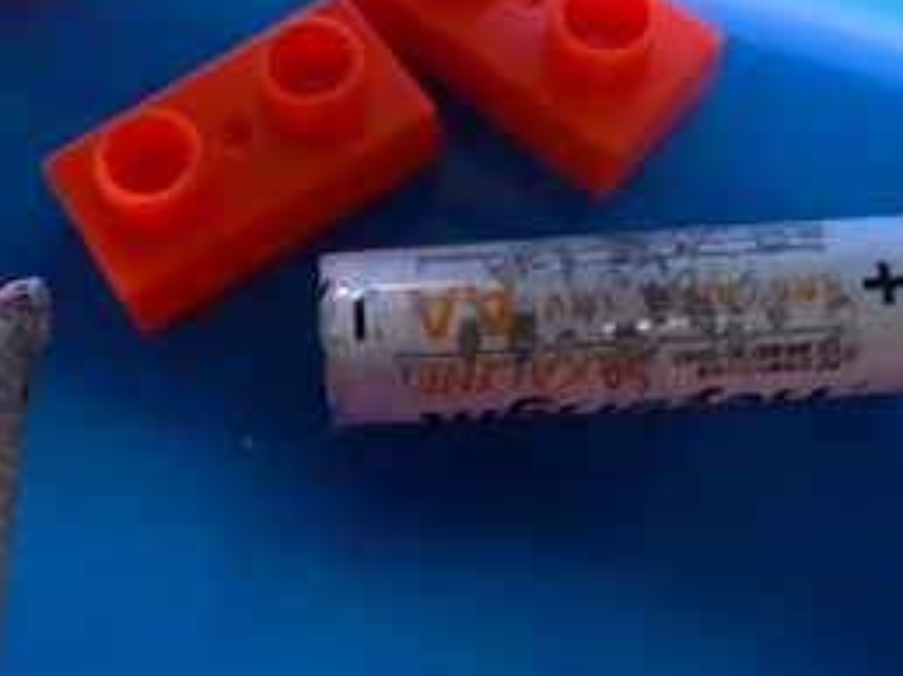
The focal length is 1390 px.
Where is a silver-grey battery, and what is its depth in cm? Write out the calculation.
Position in the image: (628, 323)
Endpoints: (630, 235), (641, 406)
Span in pixels = sqrt((641 - 630)**2 + (406 - 235)**2) = 171 px
True span ~ 1.4 cm
Distance from the camera = focal length * true span / span in pixels = 1390 * 1.4 / 171 = 11.4 cm
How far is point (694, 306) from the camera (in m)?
0.112
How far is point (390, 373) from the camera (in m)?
0.113
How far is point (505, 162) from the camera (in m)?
0.131
